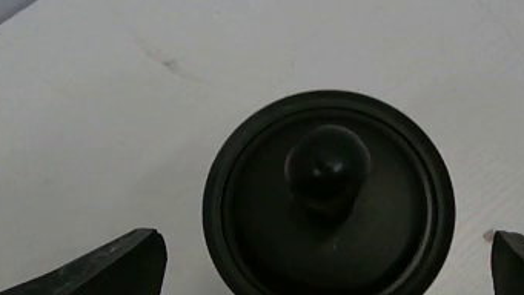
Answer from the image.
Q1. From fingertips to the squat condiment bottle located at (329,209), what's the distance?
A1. 0.029 metres

